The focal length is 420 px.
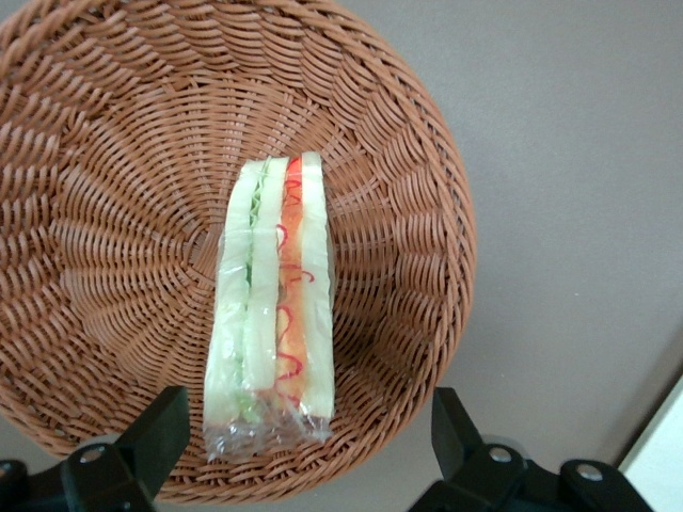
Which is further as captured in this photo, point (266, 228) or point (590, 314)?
point (590, 314)

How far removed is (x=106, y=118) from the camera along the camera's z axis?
24.7 centimetres

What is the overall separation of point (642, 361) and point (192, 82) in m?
0.345

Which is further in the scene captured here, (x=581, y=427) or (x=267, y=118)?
(x=581, y=427)

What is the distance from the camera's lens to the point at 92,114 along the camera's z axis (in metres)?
0.244

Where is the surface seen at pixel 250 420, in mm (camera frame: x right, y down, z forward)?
(-35, 59, 154)

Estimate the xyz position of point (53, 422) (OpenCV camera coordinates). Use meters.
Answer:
(-0.171, 0.095, 0.242)

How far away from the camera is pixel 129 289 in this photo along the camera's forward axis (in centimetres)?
26.1

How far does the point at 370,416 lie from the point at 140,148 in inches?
8.34

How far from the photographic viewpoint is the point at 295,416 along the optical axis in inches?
6.09

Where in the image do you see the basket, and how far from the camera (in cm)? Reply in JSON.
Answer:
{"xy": [106, 159], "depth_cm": 24.9}

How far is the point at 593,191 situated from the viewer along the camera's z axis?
0.857ft

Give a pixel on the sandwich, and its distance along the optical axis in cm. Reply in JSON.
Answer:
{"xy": [271, 308], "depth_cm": 17.3}

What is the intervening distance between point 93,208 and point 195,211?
6.3 centimetres

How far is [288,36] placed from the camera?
210 mm

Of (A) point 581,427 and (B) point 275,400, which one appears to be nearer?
(B) point 275,400

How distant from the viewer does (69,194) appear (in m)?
0.254

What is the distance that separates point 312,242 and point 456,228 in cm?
7.4

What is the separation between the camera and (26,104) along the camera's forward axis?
0.722 ft
